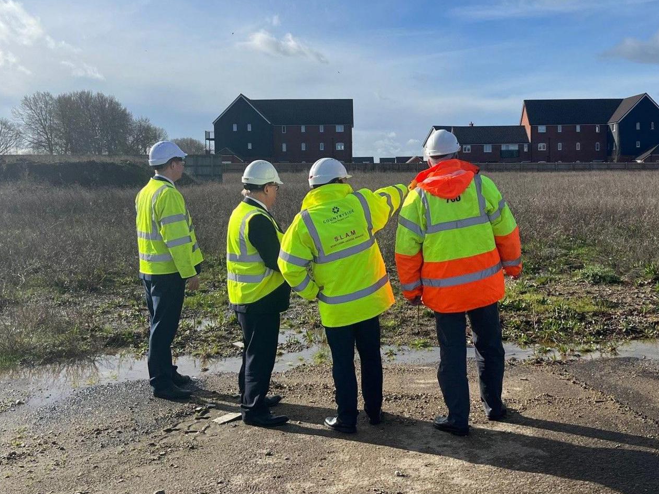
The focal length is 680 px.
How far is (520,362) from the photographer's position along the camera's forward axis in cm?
628

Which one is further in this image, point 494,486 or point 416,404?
point 416,404

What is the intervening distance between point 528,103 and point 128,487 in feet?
228

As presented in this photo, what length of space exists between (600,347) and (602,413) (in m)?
2.18

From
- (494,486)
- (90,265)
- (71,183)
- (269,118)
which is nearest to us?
(494,486)

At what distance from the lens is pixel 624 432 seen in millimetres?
4352

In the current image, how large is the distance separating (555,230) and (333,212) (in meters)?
8.97

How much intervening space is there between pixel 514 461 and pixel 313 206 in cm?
208

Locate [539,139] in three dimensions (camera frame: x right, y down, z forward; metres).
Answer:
(21.10, -10.84, 67.27)

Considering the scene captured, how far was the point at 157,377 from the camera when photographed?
5.87 meters

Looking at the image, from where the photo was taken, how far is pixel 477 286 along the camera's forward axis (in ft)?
14.8

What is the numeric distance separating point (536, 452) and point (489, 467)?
1.19 feet

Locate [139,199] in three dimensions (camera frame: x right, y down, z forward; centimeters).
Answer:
(-166, -42, 618)

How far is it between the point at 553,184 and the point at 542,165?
2621cm

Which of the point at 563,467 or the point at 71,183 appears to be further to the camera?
the point at 71,183

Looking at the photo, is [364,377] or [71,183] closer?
[364,377]

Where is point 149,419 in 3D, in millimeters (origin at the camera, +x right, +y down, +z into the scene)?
(-1351, 1306, 5272)

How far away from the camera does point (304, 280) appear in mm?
4734

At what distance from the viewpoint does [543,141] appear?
67.2m

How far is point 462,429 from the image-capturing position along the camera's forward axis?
14.6ft

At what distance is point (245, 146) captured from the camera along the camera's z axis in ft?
211

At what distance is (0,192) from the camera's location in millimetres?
28341

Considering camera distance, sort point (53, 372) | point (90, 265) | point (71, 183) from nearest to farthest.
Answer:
point (53, 372) → point (90, 265) → point (71, 183)
